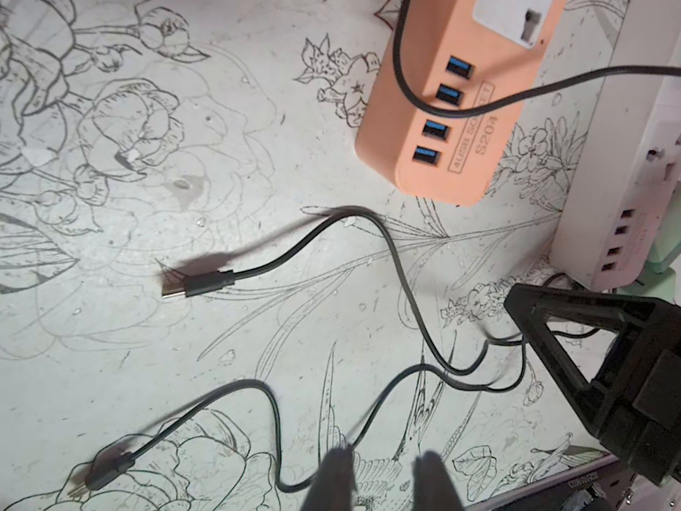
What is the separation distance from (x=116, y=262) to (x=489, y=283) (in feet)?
0.619

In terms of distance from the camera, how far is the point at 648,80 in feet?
0.722

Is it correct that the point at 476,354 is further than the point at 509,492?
No

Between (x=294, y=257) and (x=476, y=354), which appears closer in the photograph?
(x=294, y=257)

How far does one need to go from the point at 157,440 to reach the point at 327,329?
0.081m

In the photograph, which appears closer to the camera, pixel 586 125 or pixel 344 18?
pixel 344 18

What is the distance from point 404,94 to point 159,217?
0.094 m

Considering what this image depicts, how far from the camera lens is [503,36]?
6.50 inches

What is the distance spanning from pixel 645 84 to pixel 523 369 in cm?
18.7

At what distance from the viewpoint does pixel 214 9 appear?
0.503ft

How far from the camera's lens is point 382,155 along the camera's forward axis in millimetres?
181

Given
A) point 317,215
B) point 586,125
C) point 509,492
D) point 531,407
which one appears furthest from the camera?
point 509,492

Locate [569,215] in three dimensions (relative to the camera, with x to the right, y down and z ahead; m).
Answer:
(0.132, -0.022, 0.272)

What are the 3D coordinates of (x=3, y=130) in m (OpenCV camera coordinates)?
(-0.095, -0.034, 0.148)

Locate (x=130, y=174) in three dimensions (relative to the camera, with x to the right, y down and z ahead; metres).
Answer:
(-0.068, -0.026, 0.169)

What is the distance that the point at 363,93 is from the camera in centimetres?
18.8

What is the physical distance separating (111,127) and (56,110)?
15 millimetres

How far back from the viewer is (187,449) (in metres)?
0.237

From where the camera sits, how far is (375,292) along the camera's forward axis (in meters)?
0.242

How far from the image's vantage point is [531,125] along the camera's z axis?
9.20 inches

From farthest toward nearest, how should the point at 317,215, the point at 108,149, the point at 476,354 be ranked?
the point at 476,354 > the point at 317,215 > the point at 108,149

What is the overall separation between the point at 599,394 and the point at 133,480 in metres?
0.210

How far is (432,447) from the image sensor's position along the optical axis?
32.9 cm
